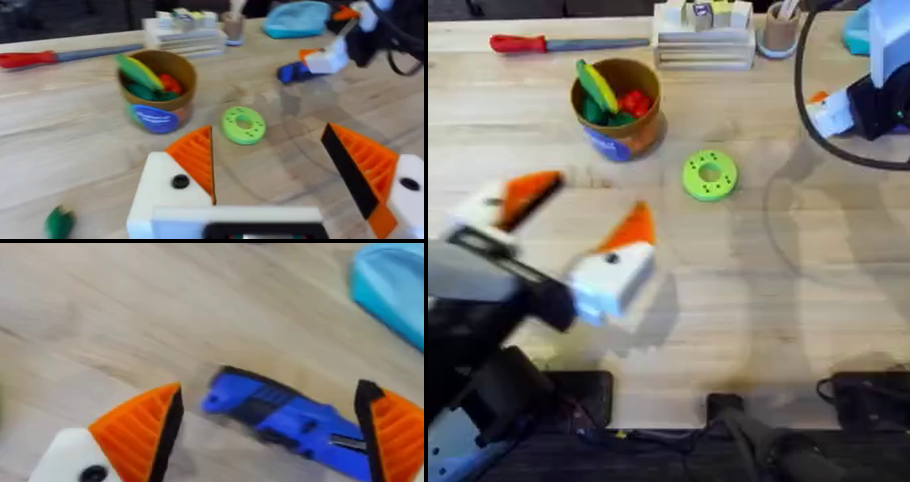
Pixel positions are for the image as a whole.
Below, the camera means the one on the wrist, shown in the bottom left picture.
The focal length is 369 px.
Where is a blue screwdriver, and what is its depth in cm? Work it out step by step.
Location: (281, 421)
Opposite edges: (283, 446), (306, 397)
Size in pixels = √((306 - 283)² + (446 - 397)²) = 54 px
Physical size ≈ 4.6 cm
Depth = focal length × physical size / size in pixels = 369 × 4.6 / 54 = 31.4 cm
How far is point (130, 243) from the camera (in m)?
0.333
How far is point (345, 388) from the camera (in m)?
0.383
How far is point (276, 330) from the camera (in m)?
0.369
